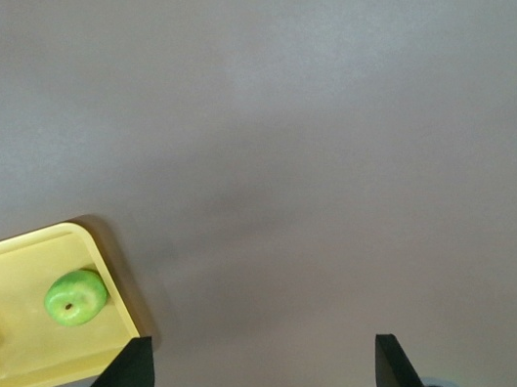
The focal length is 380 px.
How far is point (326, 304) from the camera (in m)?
0.627
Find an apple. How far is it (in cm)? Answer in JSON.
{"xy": [75, 298], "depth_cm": 54.5}
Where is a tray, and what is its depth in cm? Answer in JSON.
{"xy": [34, 354], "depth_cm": 64.9}
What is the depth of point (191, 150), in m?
0.548
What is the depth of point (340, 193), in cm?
57.0
